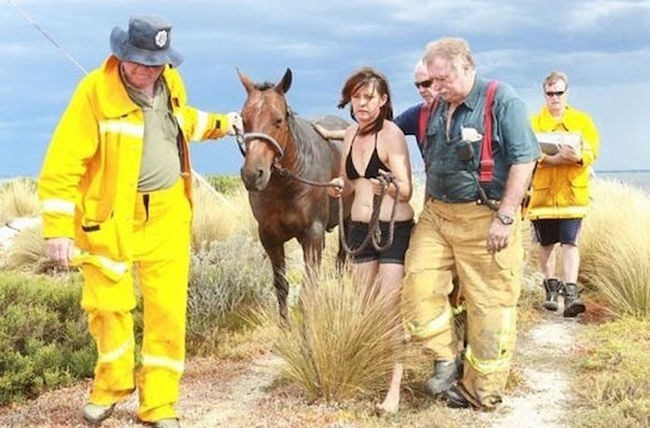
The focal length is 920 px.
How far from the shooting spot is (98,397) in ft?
18.2

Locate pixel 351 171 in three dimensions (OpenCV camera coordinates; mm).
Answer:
(166, -272, 5837)

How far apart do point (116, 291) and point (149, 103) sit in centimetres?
108

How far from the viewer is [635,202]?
1216 centimetres

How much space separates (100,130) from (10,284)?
4.03 meters

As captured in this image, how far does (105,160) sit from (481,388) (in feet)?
9.00

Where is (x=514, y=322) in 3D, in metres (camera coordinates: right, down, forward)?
(1.22, 0.70, 5.92)

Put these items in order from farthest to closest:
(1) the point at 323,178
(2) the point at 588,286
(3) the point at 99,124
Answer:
(2) the point at 588,286 → (1) the point at 323,178 → (3) the point at 99,124

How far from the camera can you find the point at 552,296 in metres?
9.89

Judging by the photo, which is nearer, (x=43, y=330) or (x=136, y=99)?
(x=136, y=99)

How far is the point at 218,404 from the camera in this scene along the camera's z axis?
6.26 metres

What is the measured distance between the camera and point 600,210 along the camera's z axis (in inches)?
475

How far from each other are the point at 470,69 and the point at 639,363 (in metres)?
2.96

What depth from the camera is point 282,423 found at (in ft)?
17.8

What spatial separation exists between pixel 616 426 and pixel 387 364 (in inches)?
56.7

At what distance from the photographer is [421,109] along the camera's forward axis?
6003mm

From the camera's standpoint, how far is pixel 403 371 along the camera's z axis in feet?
20.3

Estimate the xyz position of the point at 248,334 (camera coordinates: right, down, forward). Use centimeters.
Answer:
(-69, 109, 837)

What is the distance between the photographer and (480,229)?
5628 millimetres

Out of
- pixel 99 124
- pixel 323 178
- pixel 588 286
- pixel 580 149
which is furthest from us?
pixel 588 286

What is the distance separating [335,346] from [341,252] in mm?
2214

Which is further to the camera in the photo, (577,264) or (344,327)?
(577,264)

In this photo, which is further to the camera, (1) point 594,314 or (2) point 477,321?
(1) point 594,314
